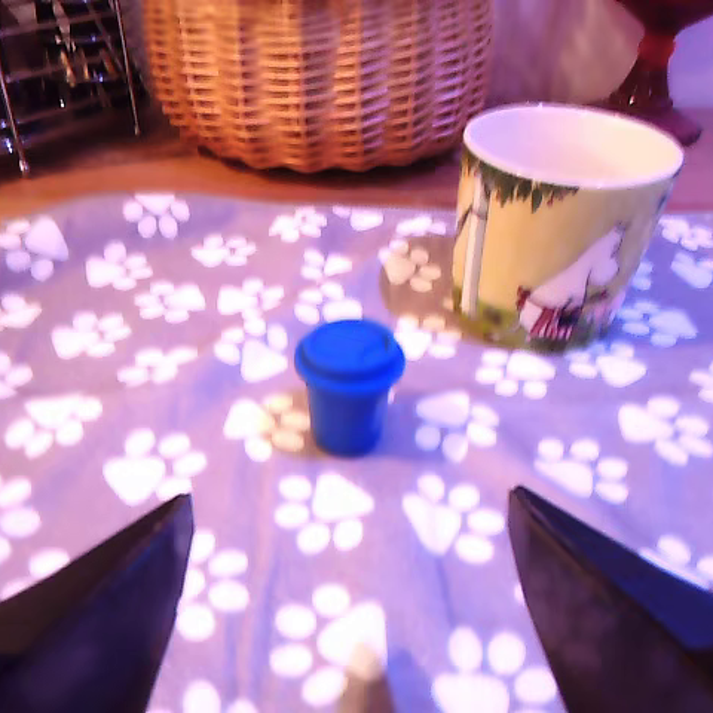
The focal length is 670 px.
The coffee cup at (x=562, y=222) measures 71 millimetres across.
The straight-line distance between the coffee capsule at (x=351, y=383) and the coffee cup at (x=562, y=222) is 101 millimetres.
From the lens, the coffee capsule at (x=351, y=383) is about 208 millimetres away.
